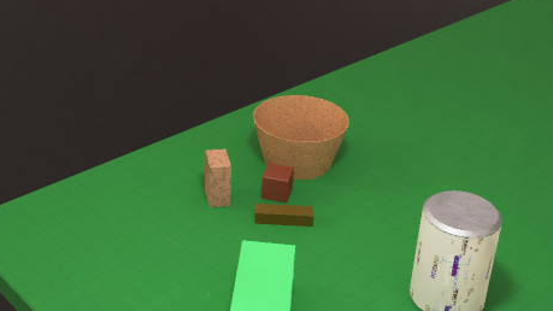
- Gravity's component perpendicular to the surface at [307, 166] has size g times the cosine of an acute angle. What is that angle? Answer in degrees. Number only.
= 74
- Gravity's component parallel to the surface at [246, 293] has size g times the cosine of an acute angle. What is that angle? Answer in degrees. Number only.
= 90
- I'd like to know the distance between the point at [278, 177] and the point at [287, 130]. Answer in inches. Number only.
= 5
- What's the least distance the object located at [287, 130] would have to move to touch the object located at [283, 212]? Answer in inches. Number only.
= 3
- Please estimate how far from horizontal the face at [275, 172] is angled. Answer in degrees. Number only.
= 2
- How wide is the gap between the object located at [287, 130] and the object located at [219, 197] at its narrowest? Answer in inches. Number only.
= 2
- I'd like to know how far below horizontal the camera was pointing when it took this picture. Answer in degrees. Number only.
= 32
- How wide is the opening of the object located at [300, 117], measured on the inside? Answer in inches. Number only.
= 5
